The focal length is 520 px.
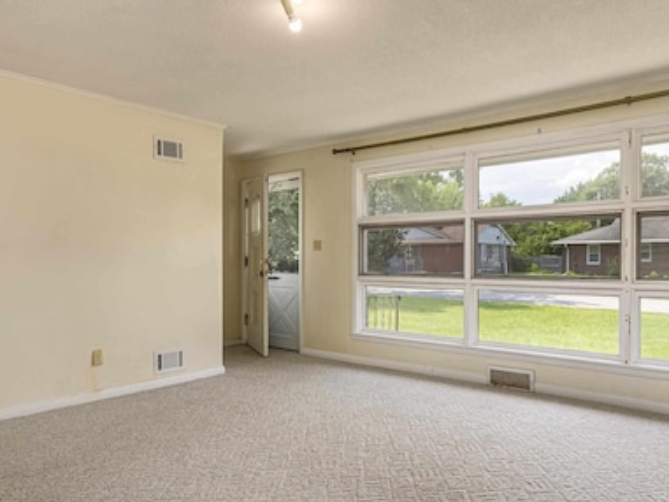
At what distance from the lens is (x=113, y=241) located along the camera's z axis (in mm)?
4211

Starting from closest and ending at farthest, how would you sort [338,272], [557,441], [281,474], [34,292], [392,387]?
[281,474] < [557,441] < [34,292] < [392,387] < [338,272]

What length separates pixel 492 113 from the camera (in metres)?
4.63

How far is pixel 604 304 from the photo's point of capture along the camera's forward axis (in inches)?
159

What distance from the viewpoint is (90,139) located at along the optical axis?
4.11 metres

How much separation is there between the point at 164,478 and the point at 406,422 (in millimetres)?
1639

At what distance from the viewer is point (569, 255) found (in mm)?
4218

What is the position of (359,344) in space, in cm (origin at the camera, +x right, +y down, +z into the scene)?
(27, 102, 549)

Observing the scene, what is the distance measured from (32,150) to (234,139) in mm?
2209

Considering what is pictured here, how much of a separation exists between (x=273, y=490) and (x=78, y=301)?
2.41 metres

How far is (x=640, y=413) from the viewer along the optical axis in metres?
3.64

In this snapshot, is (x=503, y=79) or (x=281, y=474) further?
(x=503, y=79)

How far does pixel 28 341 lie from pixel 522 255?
13.0 ft

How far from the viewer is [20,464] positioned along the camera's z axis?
2747 mm

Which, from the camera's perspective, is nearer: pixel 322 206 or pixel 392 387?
pixel 392 387

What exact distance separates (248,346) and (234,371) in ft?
4.48

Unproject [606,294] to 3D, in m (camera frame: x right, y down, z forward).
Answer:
(2.13, 0.35, 4.00)

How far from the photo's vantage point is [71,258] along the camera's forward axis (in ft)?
13.0

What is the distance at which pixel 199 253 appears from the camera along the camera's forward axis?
4.84 metres

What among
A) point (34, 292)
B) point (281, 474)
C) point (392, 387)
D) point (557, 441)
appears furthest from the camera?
point (392, 387)

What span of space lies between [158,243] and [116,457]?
210 cm

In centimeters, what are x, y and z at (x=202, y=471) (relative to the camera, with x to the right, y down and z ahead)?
(-70, 117, 266)
